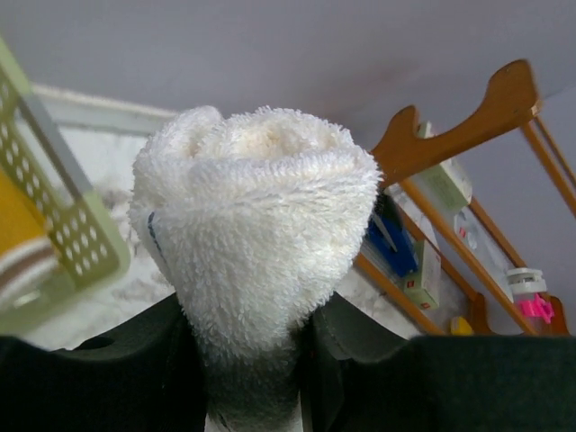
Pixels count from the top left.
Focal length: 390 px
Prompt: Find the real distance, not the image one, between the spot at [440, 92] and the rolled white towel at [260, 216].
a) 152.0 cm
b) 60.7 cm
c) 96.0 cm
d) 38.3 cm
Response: b

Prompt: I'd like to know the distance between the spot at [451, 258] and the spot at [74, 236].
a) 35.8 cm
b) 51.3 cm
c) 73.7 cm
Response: c

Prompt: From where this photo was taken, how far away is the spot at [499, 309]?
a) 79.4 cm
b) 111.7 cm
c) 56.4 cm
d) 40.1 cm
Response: a

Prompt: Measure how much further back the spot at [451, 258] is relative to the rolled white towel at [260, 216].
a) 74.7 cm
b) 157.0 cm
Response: a

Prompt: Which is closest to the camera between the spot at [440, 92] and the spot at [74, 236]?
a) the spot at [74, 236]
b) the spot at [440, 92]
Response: a

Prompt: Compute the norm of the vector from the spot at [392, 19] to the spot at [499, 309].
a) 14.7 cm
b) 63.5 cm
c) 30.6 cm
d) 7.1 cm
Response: b

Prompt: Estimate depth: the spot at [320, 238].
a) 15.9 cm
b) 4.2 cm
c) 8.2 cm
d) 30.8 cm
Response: c

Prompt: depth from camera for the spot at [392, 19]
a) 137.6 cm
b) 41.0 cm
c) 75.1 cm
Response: b

